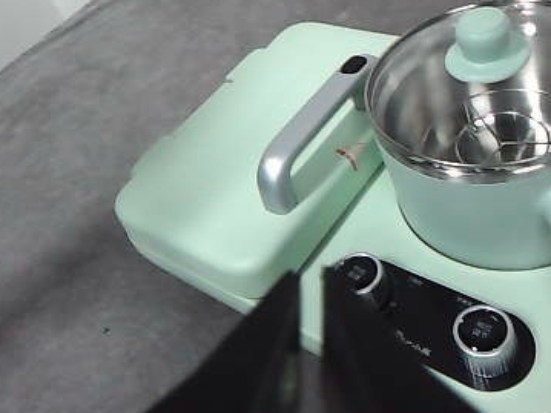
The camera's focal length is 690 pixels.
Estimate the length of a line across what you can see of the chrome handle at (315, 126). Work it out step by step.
Actual size: about 13.3 cm
Edges: (262, 204), (364, 56)
Apparent size = sqrt((364 - 262)^2 + (204 - 56)^2) = 180 px
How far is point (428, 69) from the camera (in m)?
0.45
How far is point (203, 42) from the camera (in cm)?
84.4
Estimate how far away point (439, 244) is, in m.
0.44
